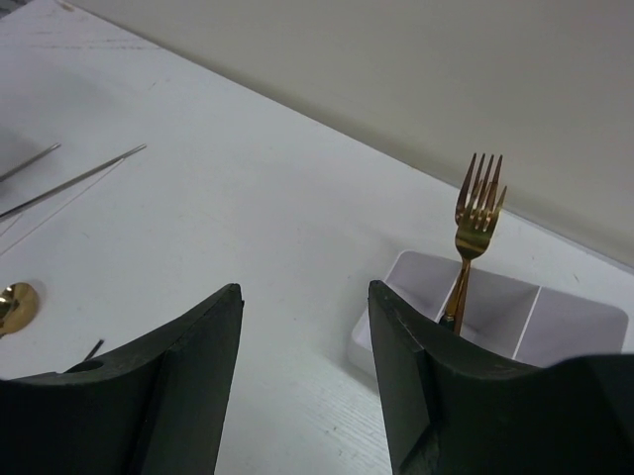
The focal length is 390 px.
Would you agree or disagree that, from the camera's view, the thin silver chopstick at (89, 173) is not on the gripper's right?
agree
To stop the gold fork at (476, 218) from being pushed sideways into the thin silver chopstick at (89, 173), which side of the gold fork at (476, 218) should a stopper go on, right or left, as the camera sees it?
left
Rebuilding this photo as paper cutout layers, should the gold fork at (476, 218) be placed in front of the thin silver chopstick at (89, 173)?
yes
To set a cup down as far from the gold fork at (476, 218) as possible, which side of the image should it go on, left or right?
left
In a depth map coloured red for near and blue for far, would the gold fork at (476, 218) be redder than the thin silver chopstick at (89, 173)?
yes
